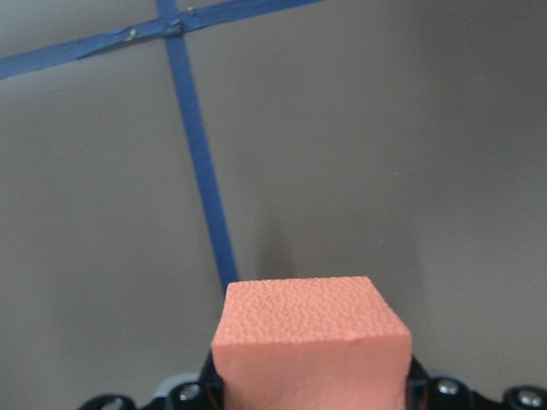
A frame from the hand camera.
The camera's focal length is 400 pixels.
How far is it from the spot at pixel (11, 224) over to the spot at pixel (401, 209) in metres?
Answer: Approximately 0.201 m.
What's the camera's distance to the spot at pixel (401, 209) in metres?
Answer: About 0.199 m.
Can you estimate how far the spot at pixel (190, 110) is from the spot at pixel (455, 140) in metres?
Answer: It's about 0.132 m.
